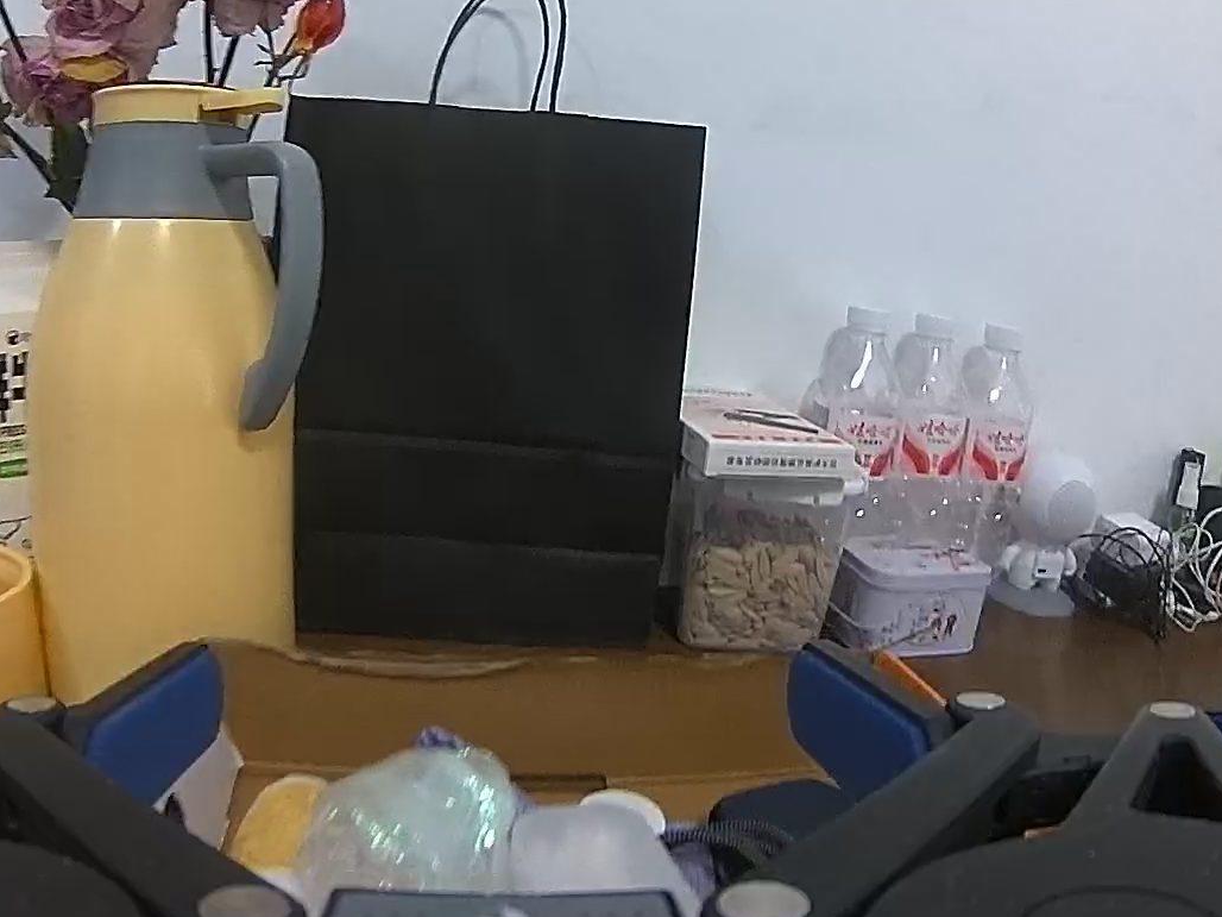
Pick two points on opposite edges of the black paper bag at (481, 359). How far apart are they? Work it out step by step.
Real size ≈ 32.9 cm
Edge pixels: (464, 639), (497, 110)
Size in pixels = sqrt((497 - 464)^2 + (639 - 110)^2) = 530 px
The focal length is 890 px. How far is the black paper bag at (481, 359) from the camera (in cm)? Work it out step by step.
Distance = focal length * real size / size in pixels = 890 * 32.9 / 530 = 55.2 cm
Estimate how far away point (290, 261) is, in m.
0.361
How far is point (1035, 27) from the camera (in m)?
0.606
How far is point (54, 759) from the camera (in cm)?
7.9
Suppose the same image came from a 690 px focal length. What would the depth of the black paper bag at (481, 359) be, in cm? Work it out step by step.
Distance = focal length * real size / size in pixels = 690 * 32.9 / 530 = 42.8 cm
